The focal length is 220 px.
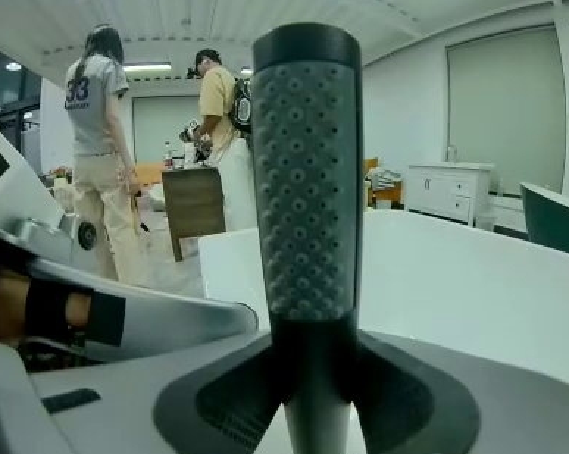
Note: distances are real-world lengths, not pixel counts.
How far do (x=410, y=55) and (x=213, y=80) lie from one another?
3.355 meters

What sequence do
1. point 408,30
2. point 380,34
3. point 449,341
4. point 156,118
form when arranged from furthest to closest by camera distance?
point 156,118 > point 380,34 > point 408,30 > point 449,341

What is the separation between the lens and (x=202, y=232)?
1889 millimetres

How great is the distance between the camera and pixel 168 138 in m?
4.798

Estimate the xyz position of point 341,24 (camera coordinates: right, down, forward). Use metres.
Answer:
(0.755, -3.049, 2.547)

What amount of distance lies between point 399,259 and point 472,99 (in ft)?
9.779

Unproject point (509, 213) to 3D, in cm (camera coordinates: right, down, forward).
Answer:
(260.1, -13.9, 182.7)

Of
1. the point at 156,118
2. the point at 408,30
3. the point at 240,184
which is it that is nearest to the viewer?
the point at 240,184

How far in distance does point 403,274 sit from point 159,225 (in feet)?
10.680

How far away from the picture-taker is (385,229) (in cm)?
80.4

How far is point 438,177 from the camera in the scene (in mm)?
2247

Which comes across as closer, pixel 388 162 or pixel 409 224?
pixel 409 224

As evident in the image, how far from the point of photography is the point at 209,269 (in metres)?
0.527

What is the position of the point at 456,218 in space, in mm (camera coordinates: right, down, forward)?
(1976, -93, 2121)

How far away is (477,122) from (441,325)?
2956mm

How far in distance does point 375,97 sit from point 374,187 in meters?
1.921

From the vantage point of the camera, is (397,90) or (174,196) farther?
(397,90)

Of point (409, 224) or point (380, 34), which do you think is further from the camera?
point (380, 34)

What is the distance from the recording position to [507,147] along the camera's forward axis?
178.0 cm

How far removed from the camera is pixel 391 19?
2011 millimetres

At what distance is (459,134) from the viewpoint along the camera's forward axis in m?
2.356

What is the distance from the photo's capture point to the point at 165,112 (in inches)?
181.81

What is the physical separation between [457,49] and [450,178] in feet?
6.503
